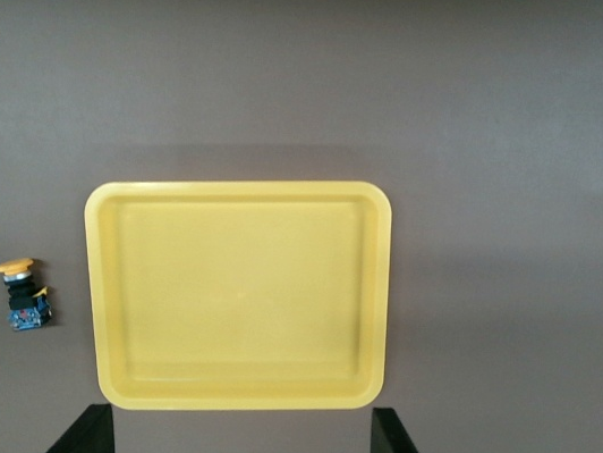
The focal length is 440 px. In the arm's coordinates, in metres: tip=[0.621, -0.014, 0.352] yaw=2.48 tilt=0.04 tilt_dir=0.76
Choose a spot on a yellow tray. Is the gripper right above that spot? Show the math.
Yellow tray: pixel (239, 293)
Spot straight below the gripper: (265, 263)
Gap right in the image ≈ -0.031 m
Gap up in the image ≈ -0.035 m
Image right, in the arm's axes = (cos(yaw), sin(yaw)) = (cos(2.48), sin(2.48)) = (-0.789, 0.614)
Image up, in the arm's axes = (-sin(yaw), cos(yaw)) = (-0.614, -0.789)
Move = gap right · image right + gap up · image up = -0.031 · (-0.789, 0.614) + (-0.035) · (-0.614, -0.789) = (0.046, 0.009) m
Target = tip + move = (0.621, -0.014) + (0.046, 0.009) = (0.667, -0.005) m
Length of the move = √(0.046² + 0.009²) = 0.047 m
Lined up (within 0.02 m)? 0.047 ≥ 0.02, so no
